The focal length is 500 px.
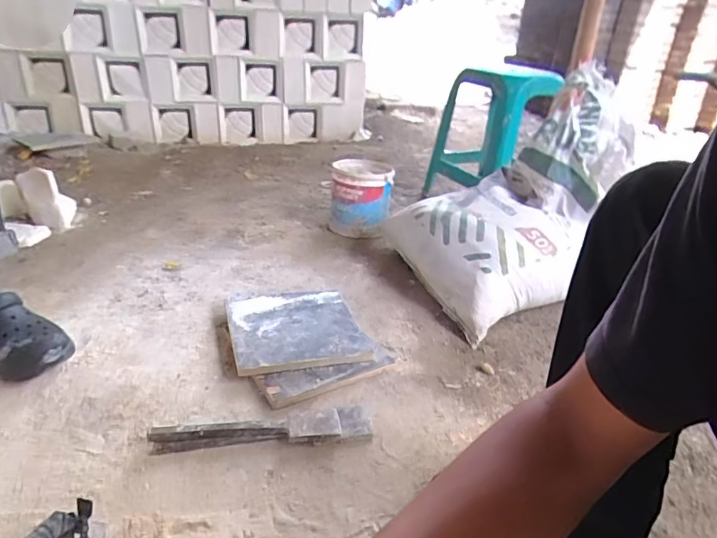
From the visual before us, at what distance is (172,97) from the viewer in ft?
6.641

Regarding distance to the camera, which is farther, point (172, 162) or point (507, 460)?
point (172, 162)

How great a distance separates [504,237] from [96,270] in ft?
2.932

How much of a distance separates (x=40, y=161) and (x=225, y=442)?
1457 mm

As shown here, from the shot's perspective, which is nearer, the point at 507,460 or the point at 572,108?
the point at 507,460

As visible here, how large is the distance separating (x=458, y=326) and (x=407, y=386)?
223 mm

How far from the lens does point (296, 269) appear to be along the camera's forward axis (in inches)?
49.15

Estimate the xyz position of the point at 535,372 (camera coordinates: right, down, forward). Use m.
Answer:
(0.339, 0.199, 0.958)

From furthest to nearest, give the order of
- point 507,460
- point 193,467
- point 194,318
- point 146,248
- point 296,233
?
point 296,233, point 146,248, point 194,318, point 193,467, point 507,460

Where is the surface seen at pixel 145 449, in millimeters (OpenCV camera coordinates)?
(-308, 261, 722)

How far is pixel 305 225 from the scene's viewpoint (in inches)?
60.36

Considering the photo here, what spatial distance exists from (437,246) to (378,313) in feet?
0.668

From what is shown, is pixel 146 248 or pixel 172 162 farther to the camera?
pixel 172 162

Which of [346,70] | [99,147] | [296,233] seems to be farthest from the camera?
[346,70]

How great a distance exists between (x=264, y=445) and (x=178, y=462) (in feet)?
0.399

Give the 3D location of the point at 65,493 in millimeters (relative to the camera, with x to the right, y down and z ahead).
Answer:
(-381, 292, 650)

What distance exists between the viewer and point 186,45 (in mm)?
1819

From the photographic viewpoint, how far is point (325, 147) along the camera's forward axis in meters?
2.511

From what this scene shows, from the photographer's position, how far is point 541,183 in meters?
1.132

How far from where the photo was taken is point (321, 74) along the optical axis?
8.600ft

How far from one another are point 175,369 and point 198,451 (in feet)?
0.610

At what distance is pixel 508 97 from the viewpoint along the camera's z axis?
156.3cm

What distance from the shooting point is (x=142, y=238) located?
1.289m
